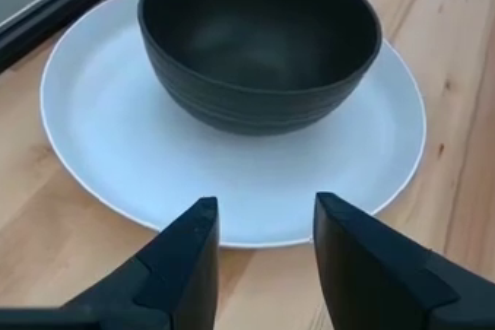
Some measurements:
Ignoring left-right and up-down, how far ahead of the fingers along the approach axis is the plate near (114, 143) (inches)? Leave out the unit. 7.2
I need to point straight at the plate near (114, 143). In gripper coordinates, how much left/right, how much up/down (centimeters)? left: 7.8, down: 5.3
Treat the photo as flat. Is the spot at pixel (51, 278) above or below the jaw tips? below
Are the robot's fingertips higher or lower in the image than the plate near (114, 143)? lower
